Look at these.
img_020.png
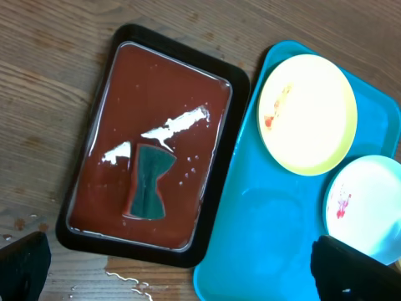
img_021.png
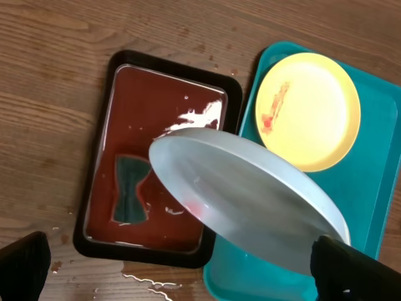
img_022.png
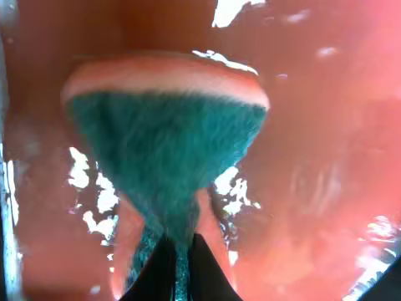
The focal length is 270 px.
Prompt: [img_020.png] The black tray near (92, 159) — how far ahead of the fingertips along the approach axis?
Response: 231 mm

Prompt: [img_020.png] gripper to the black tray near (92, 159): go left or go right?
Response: left

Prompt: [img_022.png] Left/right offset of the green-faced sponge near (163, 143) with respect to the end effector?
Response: left by 5 mm

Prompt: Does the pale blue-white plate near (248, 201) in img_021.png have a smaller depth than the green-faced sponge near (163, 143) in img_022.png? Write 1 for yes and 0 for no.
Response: 0

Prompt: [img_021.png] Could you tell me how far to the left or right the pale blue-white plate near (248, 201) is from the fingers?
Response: right by 60 mm

